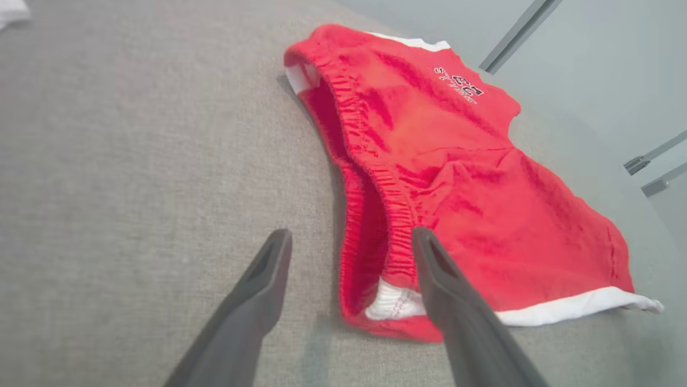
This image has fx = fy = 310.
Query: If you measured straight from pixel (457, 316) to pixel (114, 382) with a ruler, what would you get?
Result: roughly 5.2 in
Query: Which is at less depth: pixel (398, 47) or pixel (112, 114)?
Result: pixel (112, 114)
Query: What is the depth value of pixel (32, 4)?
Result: roughly 7.3 in
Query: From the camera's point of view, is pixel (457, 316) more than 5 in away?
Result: nope
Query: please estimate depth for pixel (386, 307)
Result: roughly 5.4 in
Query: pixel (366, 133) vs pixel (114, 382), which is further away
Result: pixel (366, 133)
